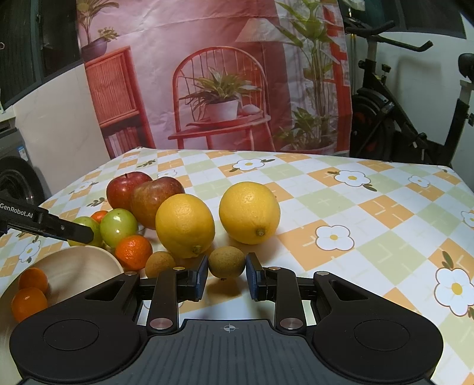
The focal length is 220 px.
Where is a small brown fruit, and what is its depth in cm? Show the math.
Pixel: (226, 262)
Edge pixels: (227, 246), (227, 279)
Size in the image = 279 - 246 = 33 px
Physical size: about 2.2 cm
Distance = focal length * physical size / size in the image = 220 * 2.2 / 33 = 14.7 cm
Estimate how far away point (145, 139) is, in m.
0.860
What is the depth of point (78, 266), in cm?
19.9
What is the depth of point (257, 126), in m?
0.957
